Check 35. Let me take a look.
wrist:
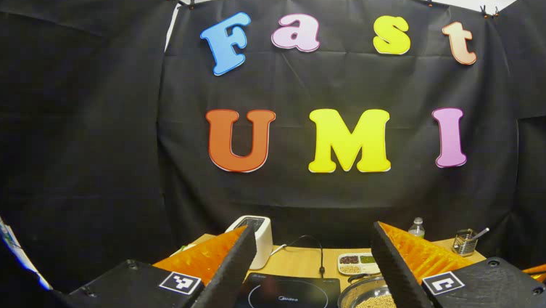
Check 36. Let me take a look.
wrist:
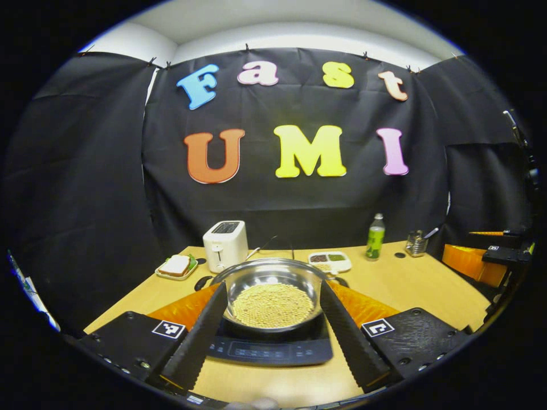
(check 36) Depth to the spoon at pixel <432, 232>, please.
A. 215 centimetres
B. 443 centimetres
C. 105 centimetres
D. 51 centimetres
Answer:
D
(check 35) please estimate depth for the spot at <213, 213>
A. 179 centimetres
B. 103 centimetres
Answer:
B
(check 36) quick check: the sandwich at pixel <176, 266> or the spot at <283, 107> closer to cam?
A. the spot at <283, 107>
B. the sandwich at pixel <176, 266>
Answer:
B
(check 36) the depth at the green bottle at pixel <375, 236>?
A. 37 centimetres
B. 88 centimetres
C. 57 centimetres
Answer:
C
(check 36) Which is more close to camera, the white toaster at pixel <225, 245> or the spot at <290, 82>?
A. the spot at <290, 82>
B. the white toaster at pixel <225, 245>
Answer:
B
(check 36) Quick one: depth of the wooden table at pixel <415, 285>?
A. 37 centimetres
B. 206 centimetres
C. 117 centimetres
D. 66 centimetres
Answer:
A
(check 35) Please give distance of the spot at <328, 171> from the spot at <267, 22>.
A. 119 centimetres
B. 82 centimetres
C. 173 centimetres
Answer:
B
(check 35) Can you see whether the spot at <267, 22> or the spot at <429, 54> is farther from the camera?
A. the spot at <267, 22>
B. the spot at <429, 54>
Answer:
A
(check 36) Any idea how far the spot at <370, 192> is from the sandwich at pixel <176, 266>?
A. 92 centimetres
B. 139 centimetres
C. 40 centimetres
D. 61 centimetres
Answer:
A
